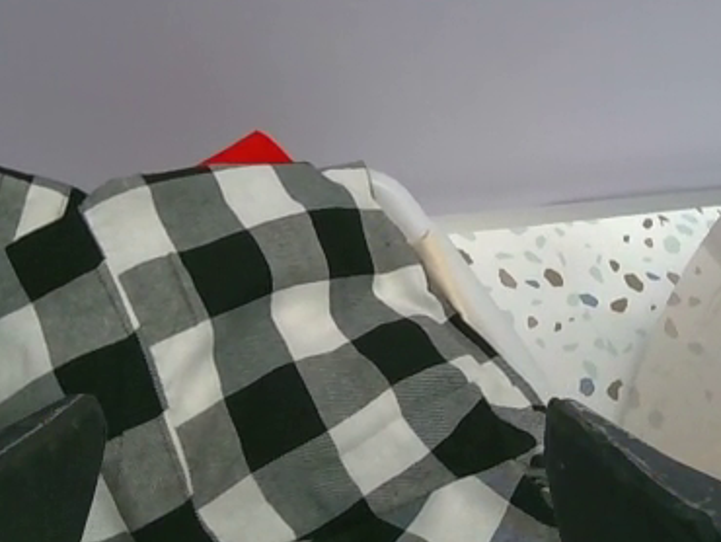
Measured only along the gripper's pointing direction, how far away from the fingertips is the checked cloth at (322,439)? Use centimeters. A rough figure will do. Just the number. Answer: 11
